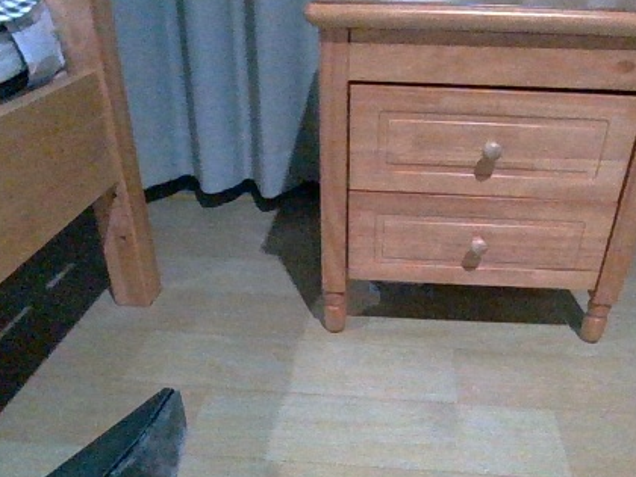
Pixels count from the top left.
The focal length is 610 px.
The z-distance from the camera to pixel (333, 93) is 75.1 centimeters.
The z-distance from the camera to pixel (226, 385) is 82.8 centimeters.
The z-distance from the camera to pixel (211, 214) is 130.3 centimeters.
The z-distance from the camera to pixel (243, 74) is 117.7 centimeters.
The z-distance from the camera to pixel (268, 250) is 116.4 centimeters.
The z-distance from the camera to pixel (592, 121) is 73.4 centimeters.
